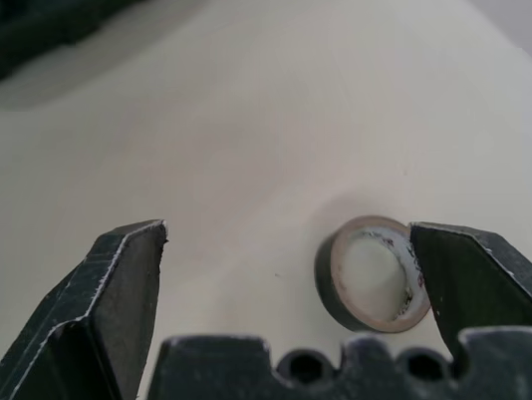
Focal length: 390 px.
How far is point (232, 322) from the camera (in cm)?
16.2
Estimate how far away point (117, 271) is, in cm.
6.7
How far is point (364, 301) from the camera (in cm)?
17.8
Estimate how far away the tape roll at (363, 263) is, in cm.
16.8
